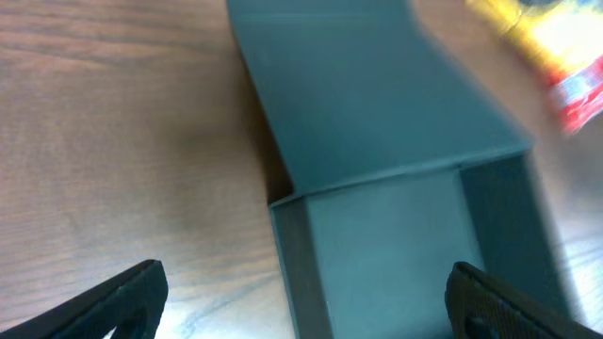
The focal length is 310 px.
(1) After the wrist spins the camera 180 degrees about its viewing axis, where does the snack wrapper appear, left or right?
Solution: left
(2) To move the snack wrapper away from the middle of the image, do I slide it left or right?
Solution: right
